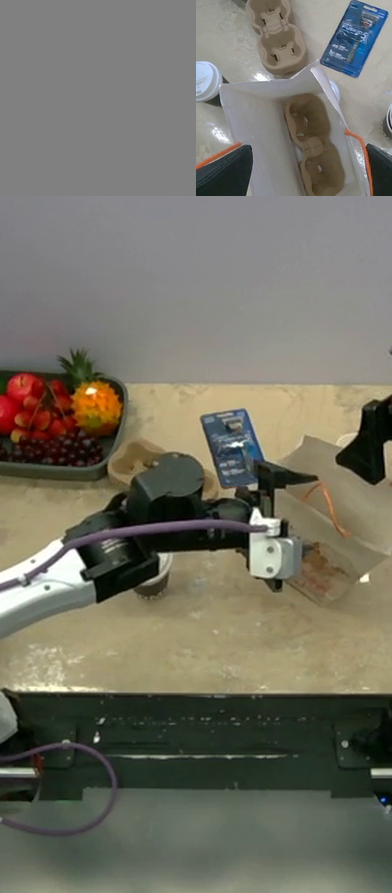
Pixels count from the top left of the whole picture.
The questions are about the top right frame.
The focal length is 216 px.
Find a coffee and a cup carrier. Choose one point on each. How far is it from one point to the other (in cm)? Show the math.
Coffee: pixel (199, 82), depth ≈ 43.1 cm
Cup carrier: pixel (314, 153), depth ≈ 42.5 cm
Difference across the image ≈ 27.2 cm
Depth difference = 43.1 - 42.5 = 0.6 cm
Total distance = √(difference across the image² + depth difference²) = √(27.2² + 0.6²) = 27.2 cm
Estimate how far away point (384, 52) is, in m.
0.52
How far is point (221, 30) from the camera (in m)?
0.59
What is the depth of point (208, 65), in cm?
43.6
